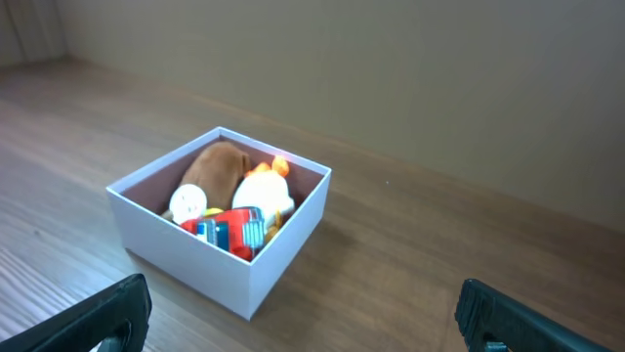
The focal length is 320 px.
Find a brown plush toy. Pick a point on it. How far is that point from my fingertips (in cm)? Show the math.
Where the fingertips would meet: at (308, 291), depth ≈ 9.5 cm
Brown plush toy: at (220, 166), depth ≈ 40.7 cm
Forward = object depth - fingertip depth = 40.7 - 9.5 = 31.2 cm
Right of the fingertips ≈ -11.5 cm
Down from the fingertips ≈ -4.5 cm
Straight-line distance = √(forward² + right² + down²) = √(31.2² + (-11.5)² + (-4.5)²) = 33.6 cm
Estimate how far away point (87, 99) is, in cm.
70.4
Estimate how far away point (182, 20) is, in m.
0.710
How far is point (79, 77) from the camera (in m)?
0.794
